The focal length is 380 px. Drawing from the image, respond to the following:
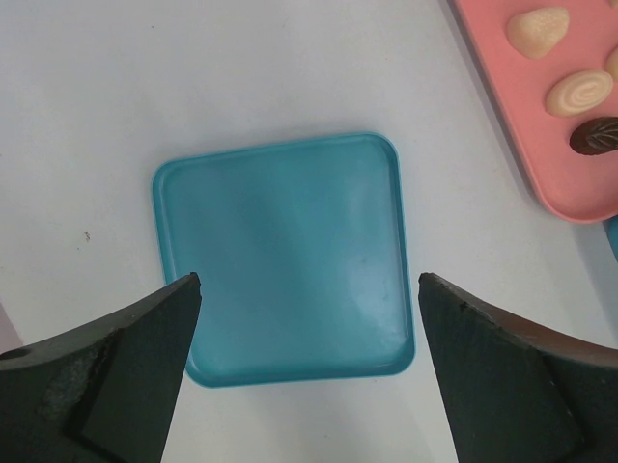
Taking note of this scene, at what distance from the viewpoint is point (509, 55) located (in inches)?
10.07

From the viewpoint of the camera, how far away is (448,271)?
29.0cm

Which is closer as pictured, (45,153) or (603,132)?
(603,132)

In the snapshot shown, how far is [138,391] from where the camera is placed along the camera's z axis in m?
0.097

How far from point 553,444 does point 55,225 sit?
35.6 cm

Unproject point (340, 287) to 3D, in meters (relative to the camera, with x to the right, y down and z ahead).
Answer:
(0.022, 0.042, 0.298)

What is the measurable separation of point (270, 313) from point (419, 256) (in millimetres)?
127

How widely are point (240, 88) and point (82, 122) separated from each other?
13.0 centimetres

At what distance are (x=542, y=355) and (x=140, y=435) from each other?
0.097 metres

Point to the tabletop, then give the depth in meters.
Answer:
[116, 77], 0.284 meters

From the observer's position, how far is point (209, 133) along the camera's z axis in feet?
0.938

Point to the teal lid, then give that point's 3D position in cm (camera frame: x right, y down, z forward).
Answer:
(280, 260), at (-2.5, 2.1, 29.8)

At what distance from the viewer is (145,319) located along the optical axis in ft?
0.331

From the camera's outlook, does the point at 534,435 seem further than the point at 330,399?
No

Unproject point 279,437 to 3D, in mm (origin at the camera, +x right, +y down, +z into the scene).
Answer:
(-29, 178, 329)

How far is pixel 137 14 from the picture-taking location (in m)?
0.275

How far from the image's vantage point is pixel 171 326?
120 millimetres

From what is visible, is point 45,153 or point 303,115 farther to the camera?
point 45,153

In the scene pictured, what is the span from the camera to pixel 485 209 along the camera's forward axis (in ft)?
0.915
